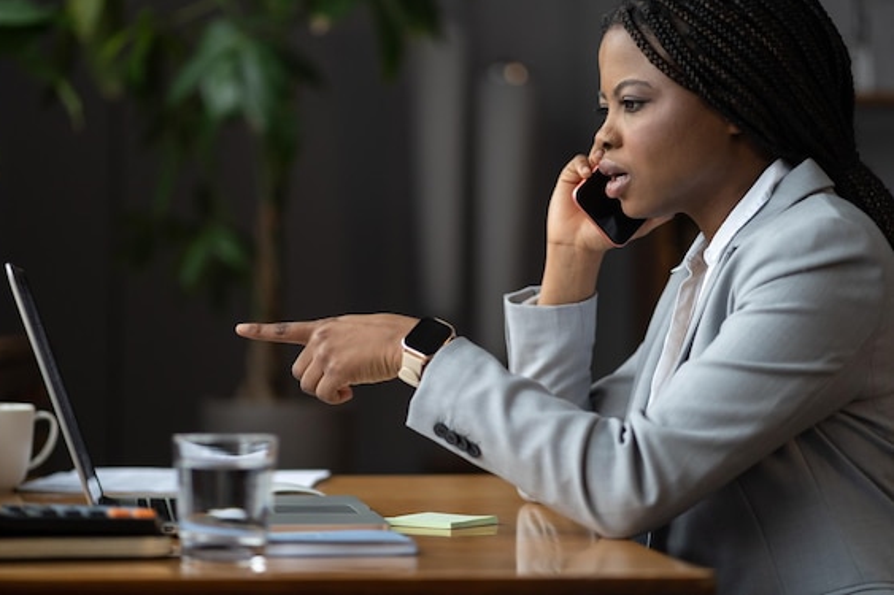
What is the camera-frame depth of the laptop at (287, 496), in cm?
387.5
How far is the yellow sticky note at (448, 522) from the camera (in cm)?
382.0
